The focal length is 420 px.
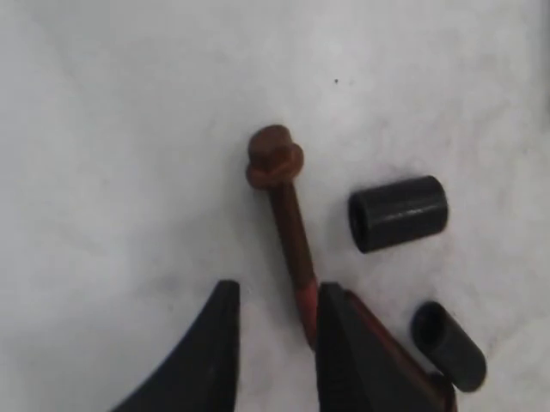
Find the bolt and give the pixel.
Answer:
(283, 207)

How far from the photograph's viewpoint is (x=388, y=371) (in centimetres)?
8.1

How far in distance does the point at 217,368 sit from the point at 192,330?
0.47 inches

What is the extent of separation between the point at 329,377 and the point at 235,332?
24 millimetres

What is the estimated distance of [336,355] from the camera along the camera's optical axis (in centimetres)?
9.2

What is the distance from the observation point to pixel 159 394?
0.238 ft

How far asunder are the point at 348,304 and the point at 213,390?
0.04 metres

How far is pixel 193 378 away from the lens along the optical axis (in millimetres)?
77

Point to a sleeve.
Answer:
[397,214]

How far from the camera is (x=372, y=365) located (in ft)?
0.27

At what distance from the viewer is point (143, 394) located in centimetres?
7.3

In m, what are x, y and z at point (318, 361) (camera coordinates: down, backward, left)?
(0.045, -0.111, -0.011)

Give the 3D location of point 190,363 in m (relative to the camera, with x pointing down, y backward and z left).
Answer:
(0.033, -0.081, 0.016)

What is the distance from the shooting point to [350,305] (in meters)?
0.10

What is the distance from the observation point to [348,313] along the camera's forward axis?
0.327 feet
